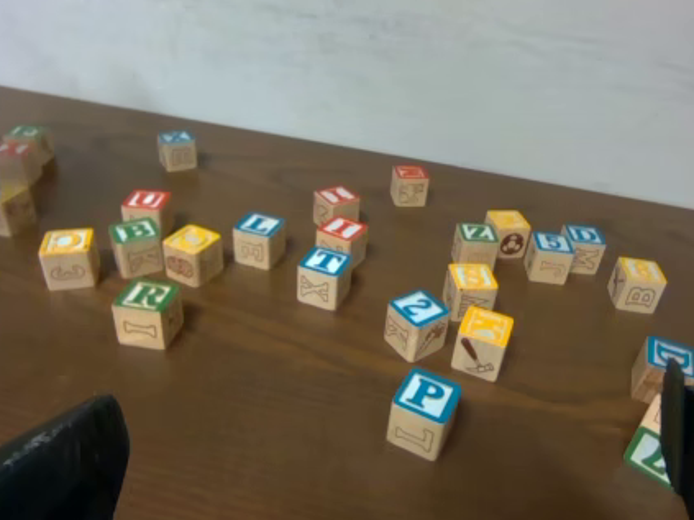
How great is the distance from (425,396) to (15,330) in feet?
0.845

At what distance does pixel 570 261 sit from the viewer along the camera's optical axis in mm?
411

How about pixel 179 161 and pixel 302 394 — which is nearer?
pixel 302 394

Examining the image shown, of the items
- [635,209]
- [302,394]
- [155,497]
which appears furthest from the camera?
[635,209]

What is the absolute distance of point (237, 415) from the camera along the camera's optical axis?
11.82 inches

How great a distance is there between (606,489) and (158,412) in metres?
0.243

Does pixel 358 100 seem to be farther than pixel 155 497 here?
Yes

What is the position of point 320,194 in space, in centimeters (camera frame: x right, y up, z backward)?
(-2.1, 5.6, -45.8)

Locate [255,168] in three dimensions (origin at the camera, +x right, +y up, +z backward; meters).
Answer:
(-0.095, 0.097, -0.567)

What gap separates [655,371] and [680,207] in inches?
13.32

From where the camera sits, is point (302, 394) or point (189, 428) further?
point (302, 394)

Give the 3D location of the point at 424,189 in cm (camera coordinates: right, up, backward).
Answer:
(7.5, 6.8, -50.7)

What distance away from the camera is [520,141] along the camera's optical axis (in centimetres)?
57.5

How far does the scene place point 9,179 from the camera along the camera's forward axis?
49.1 centimetres

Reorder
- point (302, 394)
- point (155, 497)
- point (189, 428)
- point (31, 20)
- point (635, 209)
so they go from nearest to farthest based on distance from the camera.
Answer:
point (155, 497) < point (189, 428) < point (302, 394) < point (635, 209) < point (31, 20)

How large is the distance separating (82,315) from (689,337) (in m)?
0.428

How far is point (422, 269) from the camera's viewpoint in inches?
16.84

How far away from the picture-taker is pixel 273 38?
23.35 inches

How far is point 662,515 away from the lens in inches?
10.19

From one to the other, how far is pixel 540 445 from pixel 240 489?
0.162m

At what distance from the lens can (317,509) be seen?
0.843 ft

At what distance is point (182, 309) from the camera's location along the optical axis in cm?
37.3

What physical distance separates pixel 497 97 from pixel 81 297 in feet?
1.430
